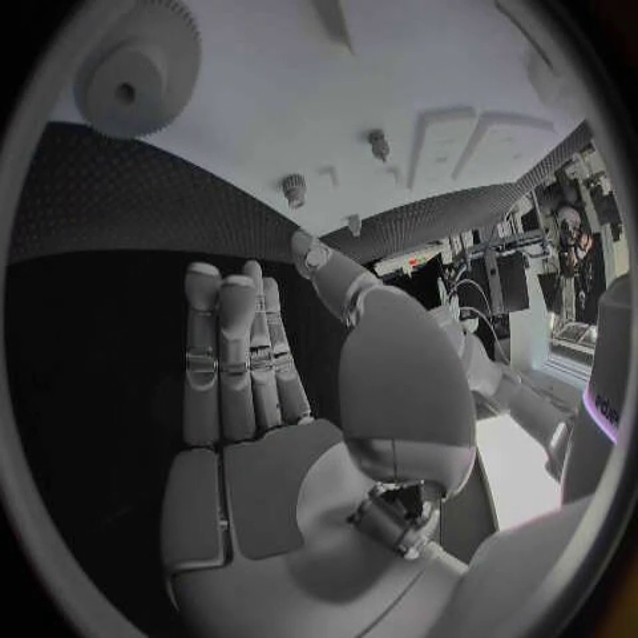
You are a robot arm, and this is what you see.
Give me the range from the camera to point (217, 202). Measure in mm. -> ~146 millimeters
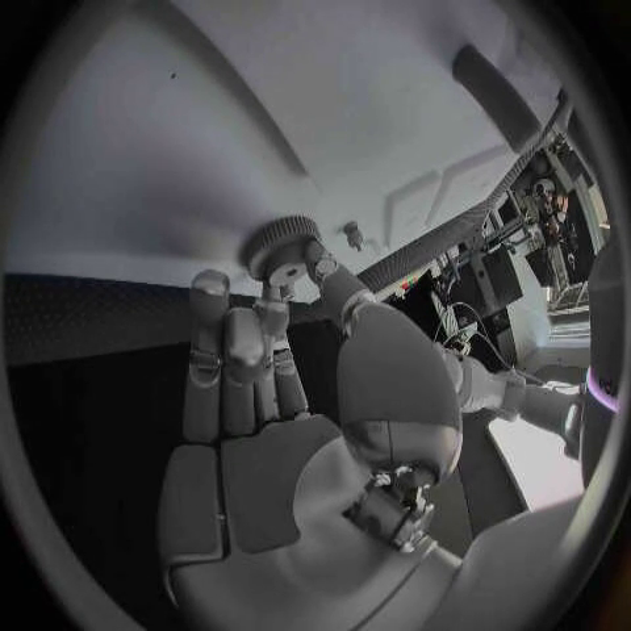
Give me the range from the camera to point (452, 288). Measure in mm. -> ~995 millimeters
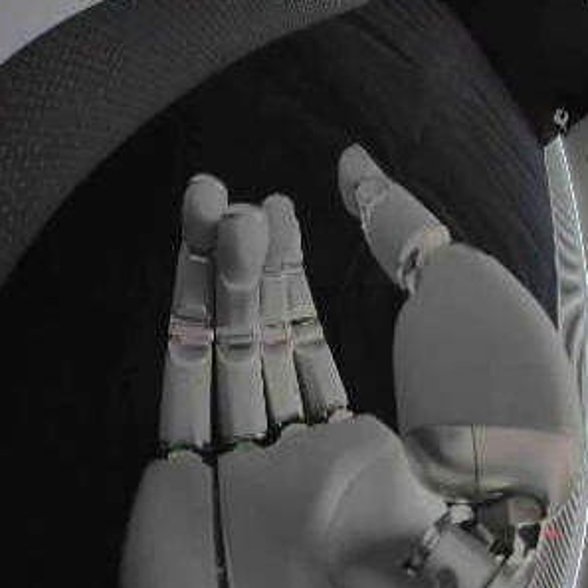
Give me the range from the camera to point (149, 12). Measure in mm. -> ~165 millimeters
